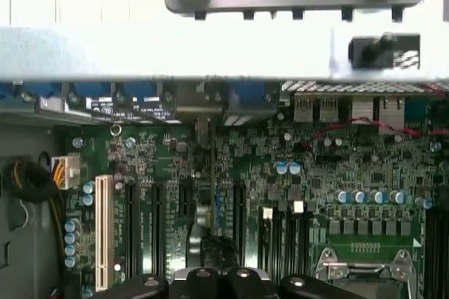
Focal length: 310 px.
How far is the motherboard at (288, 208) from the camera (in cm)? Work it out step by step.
Physical span ~ 27.8 cm
Opposite edges: (67, 208), (434, 208)
Span in the image = 434 - 67 = 367 px
Distance from the camera = focal length * physical span / span in the image = 310 * 27.8 / 367 = 23.5 cm
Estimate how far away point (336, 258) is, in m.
0.23
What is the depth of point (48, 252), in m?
0.23
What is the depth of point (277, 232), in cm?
23.5
